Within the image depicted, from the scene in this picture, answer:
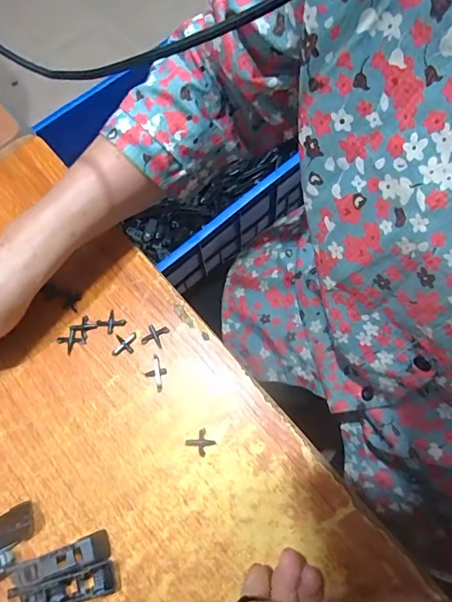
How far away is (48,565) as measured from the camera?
29.2 cm

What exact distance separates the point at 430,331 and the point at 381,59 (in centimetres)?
15.4

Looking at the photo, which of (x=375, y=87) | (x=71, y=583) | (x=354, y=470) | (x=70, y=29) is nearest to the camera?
(x=375, y=87)

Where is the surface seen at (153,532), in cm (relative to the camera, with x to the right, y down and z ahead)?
(-5.2, 16.6, 30.7)

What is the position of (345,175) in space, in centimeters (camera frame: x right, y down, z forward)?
(7.2, -7.5, 25.6)

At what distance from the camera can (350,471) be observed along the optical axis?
430 mm

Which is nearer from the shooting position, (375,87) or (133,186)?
(375,87)

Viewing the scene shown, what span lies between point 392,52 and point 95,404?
1.006 ft

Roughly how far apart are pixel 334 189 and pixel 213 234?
0.495m

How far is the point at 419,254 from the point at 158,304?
0.701ft

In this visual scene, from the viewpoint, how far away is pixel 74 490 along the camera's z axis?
1.056 ft

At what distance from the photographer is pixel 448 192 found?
0.686ft

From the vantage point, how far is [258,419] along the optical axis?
330 millimetres

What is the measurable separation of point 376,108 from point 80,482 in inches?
12.55

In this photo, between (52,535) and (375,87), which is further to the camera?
(52,535)

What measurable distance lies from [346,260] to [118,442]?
0.714ft

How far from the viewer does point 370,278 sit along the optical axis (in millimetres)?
273

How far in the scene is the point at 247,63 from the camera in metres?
0.283

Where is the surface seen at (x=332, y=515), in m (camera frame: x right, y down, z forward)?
(0.075, 0.152, 0.300)

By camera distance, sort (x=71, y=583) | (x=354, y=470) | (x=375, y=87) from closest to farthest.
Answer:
(x=375, y=87), (x=71, y=583), (x=354, y=470)

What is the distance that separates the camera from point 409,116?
217 millimetres

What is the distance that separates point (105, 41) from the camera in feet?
4.935

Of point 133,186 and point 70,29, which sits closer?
point 133,186
